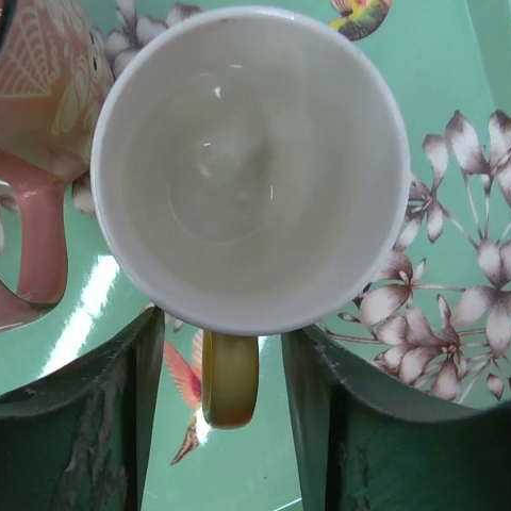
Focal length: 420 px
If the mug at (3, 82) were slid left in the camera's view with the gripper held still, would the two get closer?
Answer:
no
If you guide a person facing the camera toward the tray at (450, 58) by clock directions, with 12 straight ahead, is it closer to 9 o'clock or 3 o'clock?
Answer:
9 o'clock
